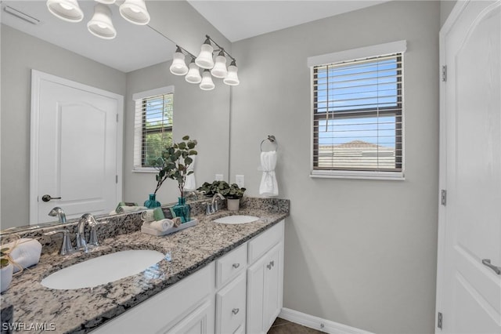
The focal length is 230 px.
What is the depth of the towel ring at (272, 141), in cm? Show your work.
Endpoints: (259, 144), (277, 144)
True size ≈ 15.8 cm
Size in pixels = 277 − 259 = 18 px
Depth = focal length × true size ÷ size in pixels = 230 × 15.8 ÷ 18 = 201.9 cm
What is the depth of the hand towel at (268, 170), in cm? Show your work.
Endpoints: (269, 151), (268, 196)
True size ≈ 39.1 cm
Size in pixels = √((269 − 268)² + (196 − 151)²) = 45 px
Depth = focal length × true size ÷ size in pixels = 230 × 39.1 ÷ 45 = 199.8 cm
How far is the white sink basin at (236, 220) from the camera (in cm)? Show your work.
Endpoints: (214, 219), (258, 219)
True size ≈ 36.6 cm
Size in pixels = 258 − 214 = 44 px
Depth = focal length × true size ÷ size in pixels = 230 × 36.6 ÷ 44 = 191.3 cm
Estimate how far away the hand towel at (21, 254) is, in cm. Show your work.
Endpoints: (9, 258), (42, 246)
True size ≈ 12.8 cm
Size in pixels = √((42 − 9)² + (258 − 246)²) = 35 px
Depth = focal length × true size ÷ size in pixels = 230 × 12.8 ÷ 35 = 84.1 cm
